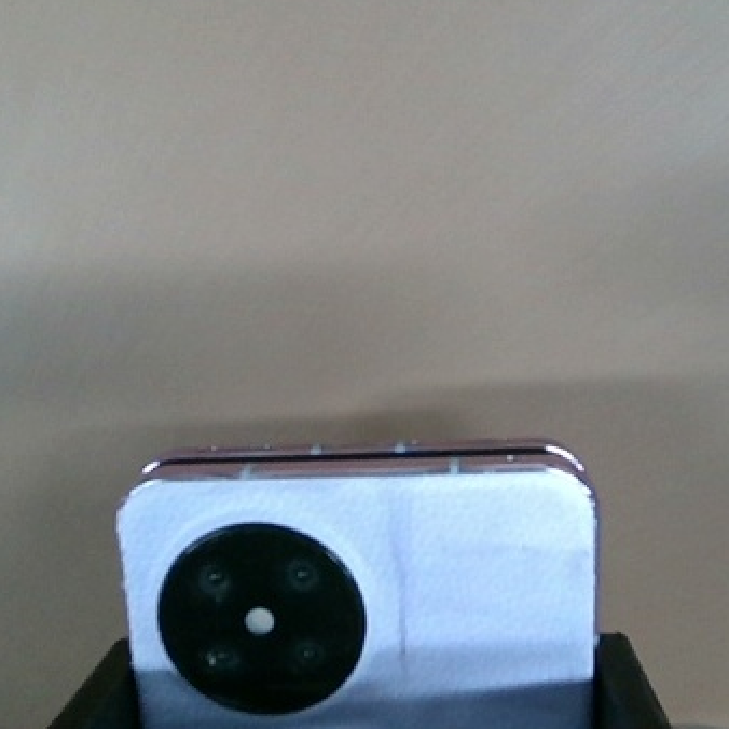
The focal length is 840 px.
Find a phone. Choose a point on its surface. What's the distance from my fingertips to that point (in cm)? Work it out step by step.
Where the fingertips would meet: at (373, 659), depth ≈ 16.4 cm
Phone: at (363, 622), depth ≈ 12.6 cm
Forward = object depth − fingertip depth = 12.6 − 16.4 = -3.8 cm
Right of the fingertips ≈ 0.1 cm
Down from the fingertips ≈ -2.0 cm
Distance = √(forward² + right² + down²) = √((-3.8)² + 0.1² + (-2.0)²) = 4.3 cm
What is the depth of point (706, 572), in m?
0.21
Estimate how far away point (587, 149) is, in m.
0.19
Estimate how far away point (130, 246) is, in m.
0.20
